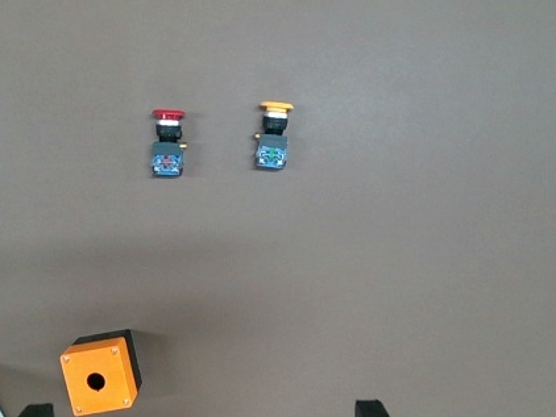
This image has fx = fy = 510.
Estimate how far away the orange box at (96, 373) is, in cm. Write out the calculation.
Actual span ≈ 8.6 cm
Edge pixels: (65, 381), (137, 365)
Apparent span = sqrt((137 - 65)^2 + (381 - 365)^2) = 74 px
Depth = focal length * actual span / apparent span = 510 * 8.6 / 74 = 59.3 cm
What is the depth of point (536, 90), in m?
0.610
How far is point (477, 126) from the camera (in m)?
0.617
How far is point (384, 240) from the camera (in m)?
0.636
